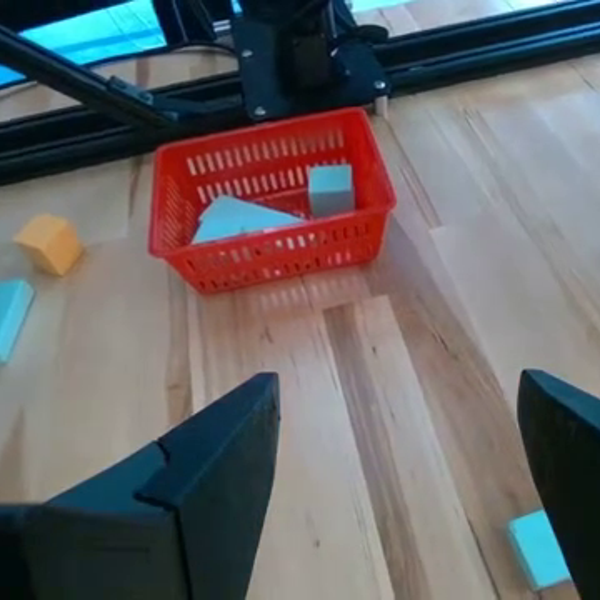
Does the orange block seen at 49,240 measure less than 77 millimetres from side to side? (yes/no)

Yes.

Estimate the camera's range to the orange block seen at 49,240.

The camera is 385 millimetres from the orange block seen at 49,240.

